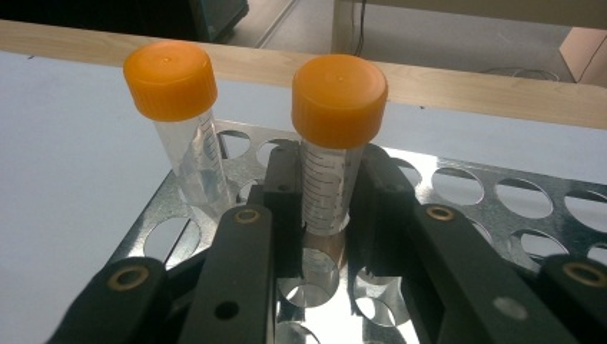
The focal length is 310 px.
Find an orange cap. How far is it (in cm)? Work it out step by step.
Position in the image: (168, 69)
Opposite edges: (132, 94), (210, 67)
Size in pixels = sqrt((210 - 132)^2 + (94 - 67)^2) = 83 px
True size: about 2.0 cm
Distance = focal length * true size / size in pixels = 310 * 2.0 / 83 = 7.5 cm
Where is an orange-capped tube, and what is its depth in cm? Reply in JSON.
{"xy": [340, 85], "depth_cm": 5.8}
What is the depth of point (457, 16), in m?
2.039
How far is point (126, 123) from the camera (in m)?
0.257
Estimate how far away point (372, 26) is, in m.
1.931
